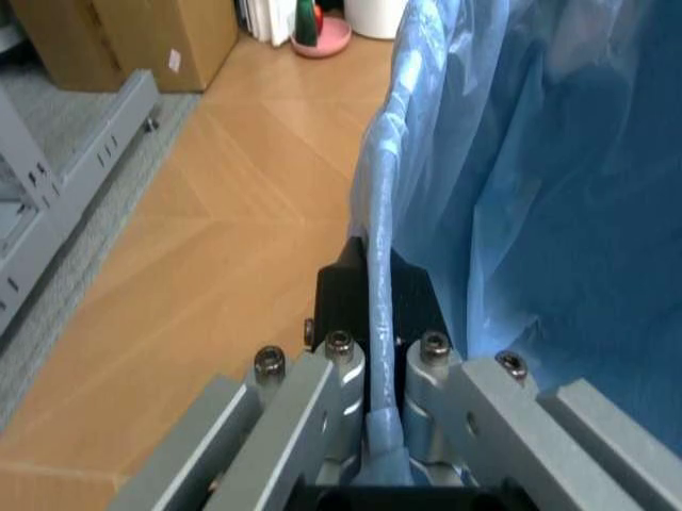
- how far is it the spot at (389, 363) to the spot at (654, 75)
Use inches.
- About 6.7 inches.
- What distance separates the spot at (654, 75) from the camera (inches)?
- About 6.3 inches.
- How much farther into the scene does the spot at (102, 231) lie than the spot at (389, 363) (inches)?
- About 25.5 inches.
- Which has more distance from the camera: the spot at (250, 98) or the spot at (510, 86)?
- The spot at (250, 98).
